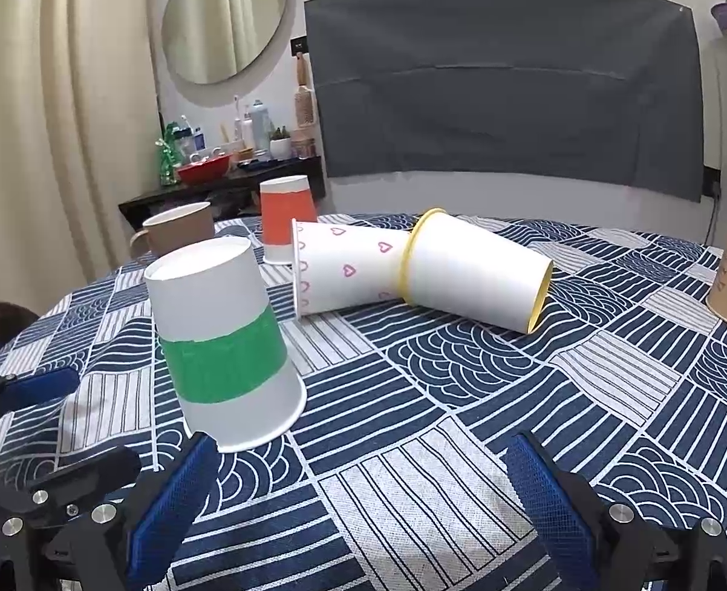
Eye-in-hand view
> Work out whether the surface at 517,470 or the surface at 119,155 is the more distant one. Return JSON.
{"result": "surface at 119,155"}
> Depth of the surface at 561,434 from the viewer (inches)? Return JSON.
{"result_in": 6.0}
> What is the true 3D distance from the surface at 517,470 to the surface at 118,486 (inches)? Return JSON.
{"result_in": 6.0}
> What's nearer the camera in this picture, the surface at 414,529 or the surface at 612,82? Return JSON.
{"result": "surface at 414,529"}
